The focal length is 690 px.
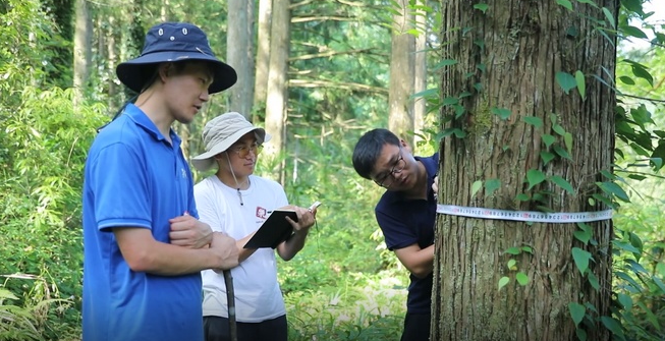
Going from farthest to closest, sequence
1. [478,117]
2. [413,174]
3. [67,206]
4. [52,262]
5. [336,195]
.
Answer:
[336,195] → [67,206] → [52,262] → [413,174] → [478,117]

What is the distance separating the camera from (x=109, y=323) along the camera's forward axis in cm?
240

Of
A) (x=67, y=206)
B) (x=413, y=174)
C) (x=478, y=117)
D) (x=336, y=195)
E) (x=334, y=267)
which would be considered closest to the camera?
(x=478, y=117)

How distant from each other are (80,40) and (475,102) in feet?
51.8

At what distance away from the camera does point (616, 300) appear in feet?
8.94

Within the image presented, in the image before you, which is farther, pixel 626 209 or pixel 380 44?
pixel 380 44

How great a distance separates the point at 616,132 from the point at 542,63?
0.54 meters

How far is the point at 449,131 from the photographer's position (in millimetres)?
2656

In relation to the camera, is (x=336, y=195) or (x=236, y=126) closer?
(x=236, y=126)

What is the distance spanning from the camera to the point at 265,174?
41.6ft

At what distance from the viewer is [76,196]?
25.1 feet

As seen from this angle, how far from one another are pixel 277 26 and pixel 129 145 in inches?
562

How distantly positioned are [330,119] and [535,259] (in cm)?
1744

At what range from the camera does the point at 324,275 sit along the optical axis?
1168 centimetres

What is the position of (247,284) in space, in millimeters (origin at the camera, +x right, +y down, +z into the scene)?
(-438, 591, 3567)

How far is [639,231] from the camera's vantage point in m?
7.85

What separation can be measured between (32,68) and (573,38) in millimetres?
6420

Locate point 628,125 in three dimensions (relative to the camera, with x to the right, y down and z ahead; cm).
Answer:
(120, -18, 280)

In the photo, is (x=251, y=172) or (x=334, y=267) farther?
(x=334, y=267)

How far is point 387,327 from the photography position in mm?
6104

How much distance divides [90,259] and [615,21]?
85.0 inches

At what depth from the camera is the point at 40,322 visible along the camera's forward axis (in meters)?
5.58

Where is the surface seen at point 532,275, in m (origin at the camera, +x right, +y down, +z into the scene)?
(0.74, 0.39, 2.55)
